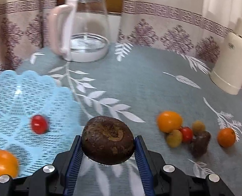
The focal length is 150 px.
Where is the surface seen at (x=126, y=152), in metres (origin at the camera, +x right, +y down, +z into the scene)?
(0.005, 0.040, 0.107)

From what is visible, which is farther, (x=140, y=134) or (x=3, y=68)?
(x=3, y=68)

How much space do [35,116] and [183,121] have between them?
0.855 ft

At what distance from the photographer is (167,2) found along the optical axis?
497 mm

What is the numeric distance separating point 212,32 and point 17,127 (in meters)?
0.76

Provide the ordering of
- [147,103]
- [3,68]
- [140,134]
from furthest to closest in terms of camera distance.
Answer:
1. [3,68]
2. [147,103]
3. [140,134]

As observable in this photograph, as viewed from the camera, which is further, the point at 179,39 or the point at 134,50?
the point at 179,39

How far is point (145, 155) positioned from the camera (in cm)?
9.2

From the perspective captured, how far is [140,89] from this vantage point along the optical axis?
0.34m

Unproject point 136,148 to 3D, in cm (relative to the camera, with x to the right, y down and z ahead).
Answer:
(1.2, 3.7, 11.0)

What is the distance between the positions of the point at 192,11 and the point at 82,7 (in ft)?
1.40

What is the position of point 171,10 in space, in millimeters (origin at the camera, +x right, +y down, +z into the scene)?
(206, -344, 516)

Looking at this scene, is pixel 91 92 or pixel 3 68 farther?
pixel 3 68

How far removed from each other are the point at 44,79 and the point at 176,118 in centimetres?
22.7

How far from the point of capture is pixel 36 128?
0.19 m

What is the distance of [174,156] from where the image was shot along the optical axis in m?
0.22

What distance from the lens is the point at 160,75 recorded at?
40.1 cm

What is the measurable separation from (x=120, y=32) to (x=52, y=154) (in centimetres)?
49.7

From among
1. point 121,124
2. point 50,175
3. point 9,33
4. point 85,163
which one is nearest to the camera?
point 50,175

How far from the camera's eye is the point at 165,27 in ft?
1.84

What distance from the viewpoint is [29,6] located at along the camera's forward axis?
1.412 feet

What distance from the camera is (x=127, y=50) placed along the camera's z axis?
0.50 m

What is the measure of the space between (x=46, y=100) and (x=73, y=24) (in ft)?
0.72
